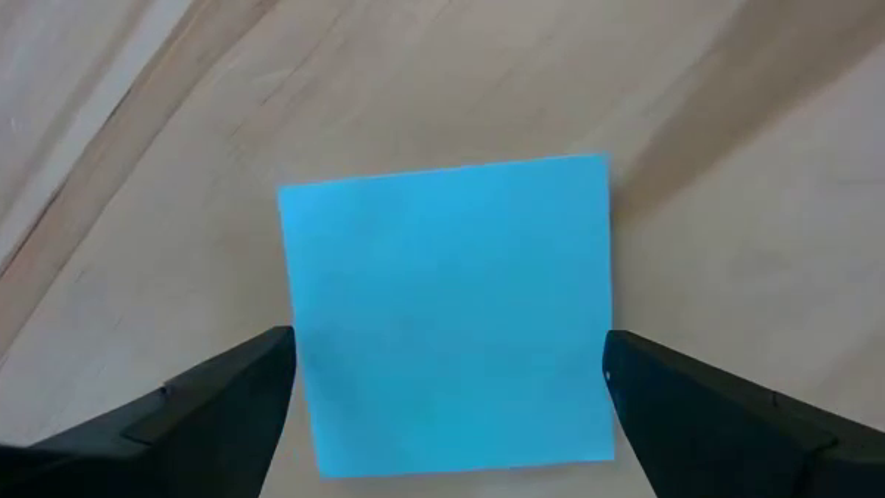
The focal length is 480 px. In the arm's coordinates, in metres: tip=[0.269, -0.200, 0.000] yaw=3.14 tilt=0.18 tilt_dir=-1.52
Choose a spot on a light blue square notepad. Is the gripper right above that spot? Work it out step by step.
Light blue square notepad: at (448, 313)
Spot straight below the gripper: (459, 344)
Error right in the image ≈ -0.003 m
Error up in the image ≈ 0.008 m
Image right, in the arm's axes = (cos(yaw), sin(yaw)) = (cos(3.14), sin(3.14)) = (-1.000, 0.002)
Image up, in the arm's axes = (-sin(yaw), cos(yaw)) = (-0.002, -1.000)
Move = error right · image right + error up · image up = -0.003 · (-1.000, 0.002) + 0.008 · (-0.002, -1.000) = (0.003, -0.008) m
New position = tip + move = (0.269, -0.200) + (0.003, -0.008) = (0.272, -0.208) m
Length of the move = √(0.003² + (-0.008)²) = 0.009 m
Lined up (within 0.02 m)? 0.009 < 0.02, so yes
